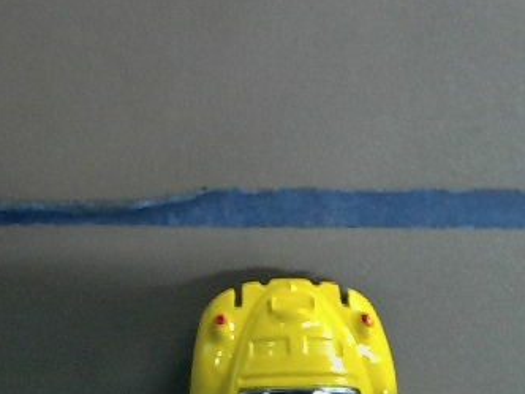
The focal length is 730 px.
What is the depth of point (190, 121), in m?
0.179
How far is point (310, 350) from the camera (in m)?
0.154
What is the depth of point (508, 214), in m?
0.182
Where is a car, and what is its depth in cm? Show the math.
Position in the image: (294, 380)
Endpoints: (192, 375), (394, 375)
Size in the image = 394 - 192 = 202 px
True size: about 4.4 cm
Distance = focal length * true size / size in the image = 730 * 4.4 / 202 = 15.9 cm
